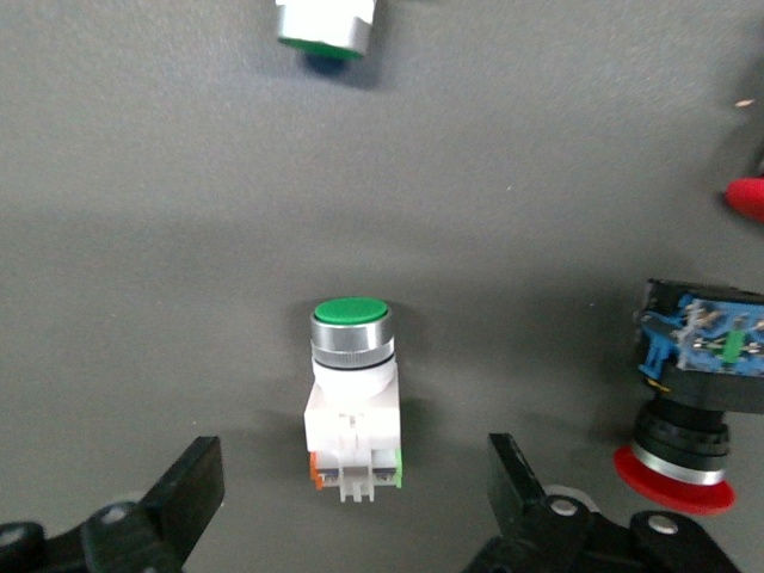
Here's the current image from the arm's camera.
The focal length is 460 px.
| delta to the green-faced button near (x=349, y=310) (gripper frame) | left by 0.2 centimeters, up by 5.7 centimeters, back by 0.7 centimeters |
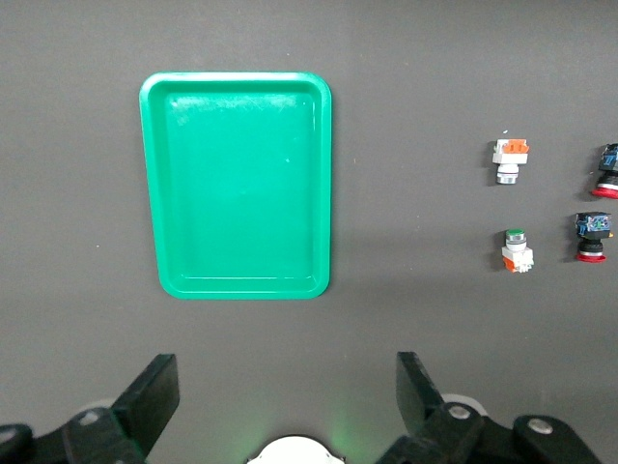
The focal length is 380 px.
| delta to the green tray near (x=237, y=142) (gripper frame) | left by 10.1 centimeters, up by 16.5 centimeters, forward by 40.2 centimeters |
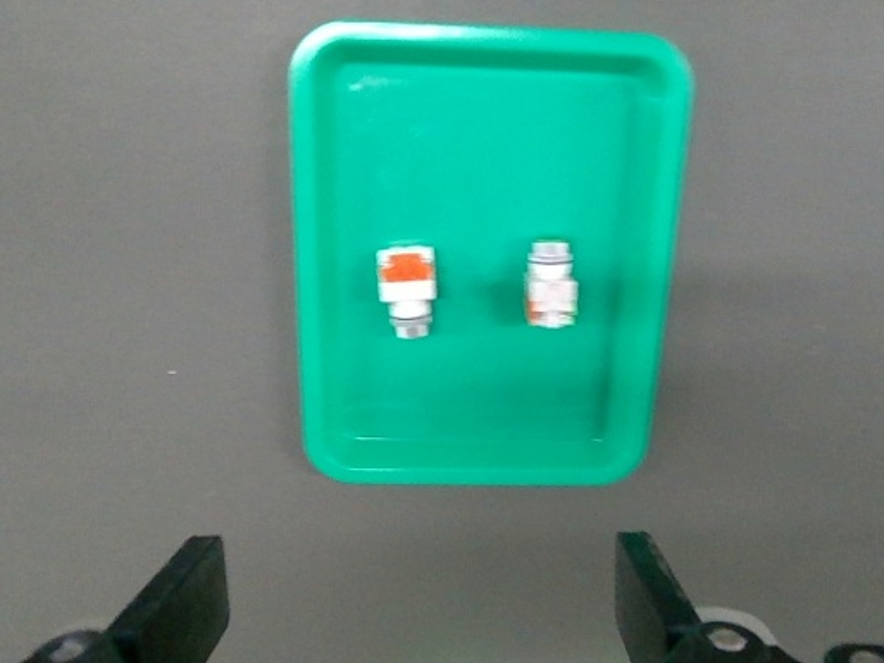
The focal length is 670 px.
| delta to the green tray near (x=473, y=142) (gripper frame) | right by 1.5 centimeters, up by 16.5 centimeters, forward by 32.3 centimeters |
